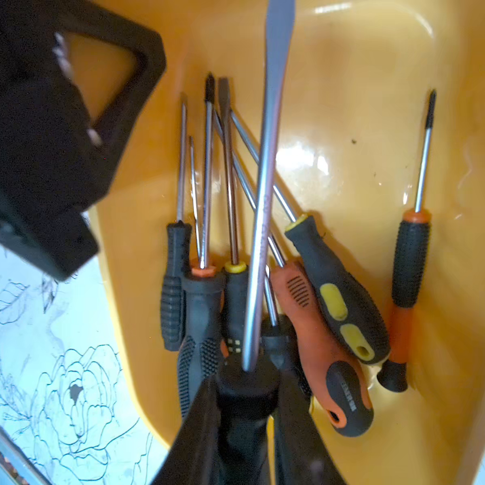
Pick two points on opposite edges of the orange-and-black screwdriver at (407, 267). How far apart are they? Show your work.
Physical size ≈ 14.4 cm
Opposite edges: (390, 390), (434, 90)
Size in the image = sqrt((434 - 390)^2 + (390 - 90)^2) = 303 px
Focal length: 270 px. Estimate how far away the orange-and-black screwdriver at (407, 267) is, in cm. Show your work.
Distance from the camera = focal length * physical size / size in the image = 270 * 14.4 / 303 = 12.8 cm
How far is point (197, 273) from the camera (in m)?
0.161
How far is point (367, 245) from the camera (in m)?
0.151
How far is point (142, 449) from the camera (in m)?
0.223
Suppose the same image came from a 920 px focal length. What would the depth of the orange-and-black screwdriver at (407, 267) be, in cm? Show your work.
Distance from the camera = focal length * physical size / size in the image = 920 * 14.4 / 303 = 43.7 cm
